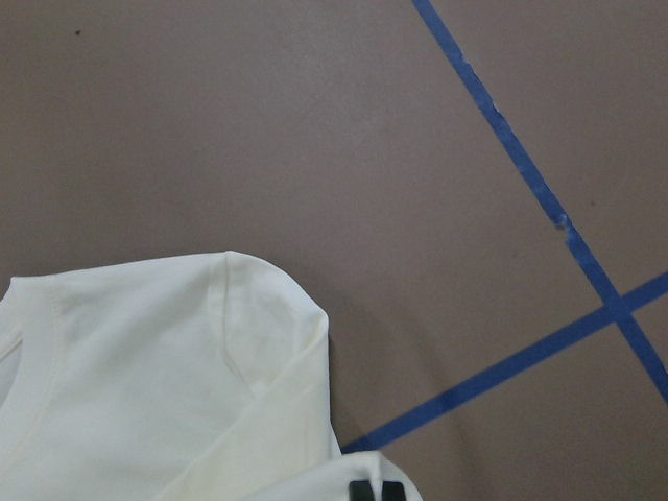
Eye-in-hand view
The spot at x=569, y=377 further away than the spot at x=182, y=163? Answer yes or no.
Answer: No.
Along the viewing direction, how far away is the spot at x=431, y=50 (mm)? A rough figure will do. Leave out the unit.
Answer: 308
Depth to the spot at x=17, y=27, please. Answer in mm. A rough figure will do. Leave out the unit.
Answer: 338
